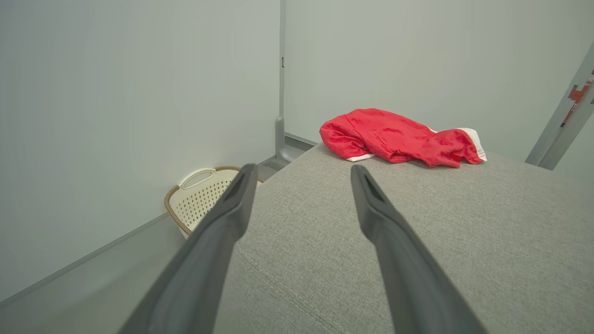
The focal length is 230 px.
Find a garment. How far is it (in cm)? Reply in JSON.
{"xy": [394, 136], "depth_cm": 45.0}
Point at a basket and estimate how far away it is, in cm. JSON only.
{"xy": [199, 197], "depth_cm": 69.7}
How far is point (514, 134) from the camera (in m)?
0.670
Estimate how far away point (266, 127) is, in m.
0.843
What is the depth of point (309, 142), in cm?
110.5
